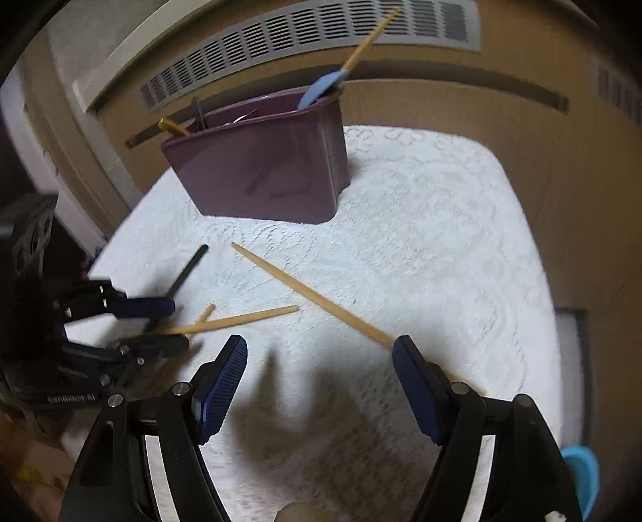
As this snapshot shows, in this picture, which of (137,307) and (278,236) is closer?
(137,307)

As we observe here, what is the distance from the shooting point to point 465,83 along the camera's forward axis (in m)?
0.209

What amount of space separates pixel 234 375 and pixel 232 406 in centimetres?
6.1

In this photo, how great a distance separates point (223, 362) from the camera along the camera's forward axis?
0.088 m

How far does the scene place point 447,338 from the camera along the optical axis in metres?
0.135

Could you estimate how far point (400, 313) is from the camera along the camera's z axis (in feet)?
0.501

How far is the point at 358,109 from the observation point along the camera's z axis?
0.290 metres

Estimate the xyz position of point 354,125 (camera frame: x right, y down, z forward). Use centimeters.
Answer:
(5.0, -21.2, 31.1)

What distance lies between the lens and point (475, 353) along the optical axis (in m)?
0.124

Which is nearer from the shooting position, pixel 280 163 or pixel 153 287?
pixel 280 163

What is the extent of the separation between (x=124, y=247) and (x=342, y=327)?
347 mm

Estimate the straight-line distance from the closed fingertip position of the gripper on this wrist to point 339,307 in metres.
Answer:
0.038

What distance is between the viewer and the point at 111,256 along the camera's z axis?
0.947 ft

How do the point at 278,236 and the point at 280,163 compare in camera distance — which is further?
the point at 278,236

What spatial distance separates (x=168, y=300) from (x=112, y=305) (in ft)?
0.166

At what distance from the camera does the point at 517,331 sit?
0.122 meters

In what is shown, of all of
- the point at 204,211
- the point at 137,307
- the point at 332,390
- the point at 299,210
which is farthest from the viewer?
the point at 204,211

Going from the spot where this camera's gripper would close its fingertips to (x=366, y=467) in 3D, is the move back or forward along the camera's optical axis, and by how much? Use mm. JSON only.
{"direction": "back", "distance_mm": 29}

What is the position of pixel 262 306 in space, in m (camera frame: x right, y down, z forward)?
(-0.042, 0.025, 0.178)

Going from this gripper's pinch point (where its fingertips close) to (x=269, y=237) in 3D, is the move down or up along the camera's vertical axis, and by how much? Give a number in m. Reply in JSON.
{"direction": "up", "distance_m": 0.068}

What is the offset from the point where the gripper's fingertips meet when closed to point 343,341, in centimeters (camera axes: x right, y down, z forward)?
(1.3, 0.6, 2.1)

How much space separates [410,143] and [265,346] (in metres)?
0.285

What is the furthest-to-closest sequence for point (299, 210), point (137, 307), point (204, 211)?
point (204, 211)
point (299, 210)
point (137, 307)

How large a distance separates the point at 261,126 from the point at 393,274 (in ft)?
0.470

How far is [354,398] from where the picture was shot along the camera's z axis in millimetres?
127

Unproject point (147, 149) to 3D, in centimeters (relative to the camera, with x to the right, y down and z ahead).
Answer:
(-40.4, -28.6, 42.1)

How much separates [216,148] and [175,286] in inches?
5.25
